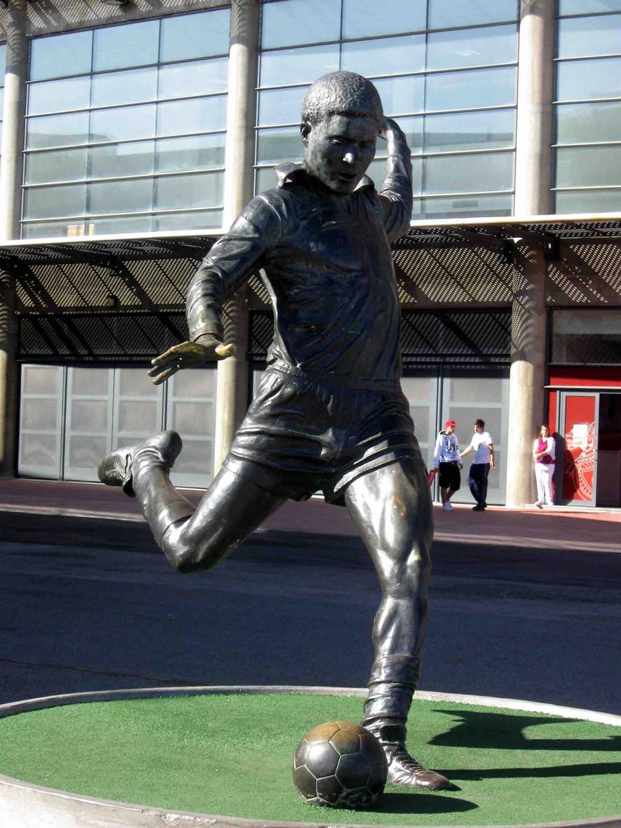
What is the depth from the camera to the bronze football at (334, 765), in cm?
388.3
